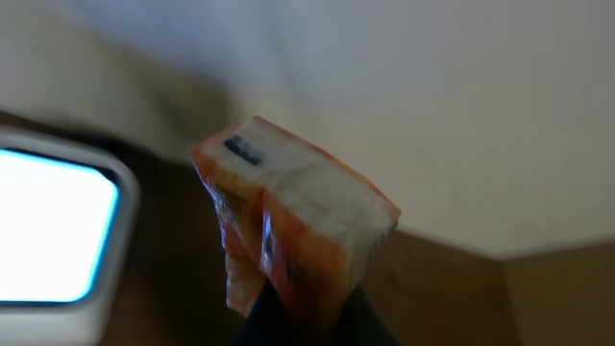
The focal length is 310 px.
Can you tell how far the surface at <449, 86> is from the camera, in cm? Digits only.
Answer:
22
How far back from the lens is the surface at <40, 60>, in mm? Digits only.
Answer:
191
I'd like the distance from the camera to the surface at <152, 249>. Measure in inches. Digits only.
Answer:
11
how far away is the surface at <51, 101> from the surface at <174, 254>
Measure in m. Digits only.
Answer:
0.15
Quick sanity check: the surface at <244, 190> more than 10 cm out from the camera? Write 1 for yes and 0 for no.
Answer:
0
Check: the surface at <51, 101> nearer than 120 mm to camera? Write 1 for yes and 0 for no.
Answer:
0
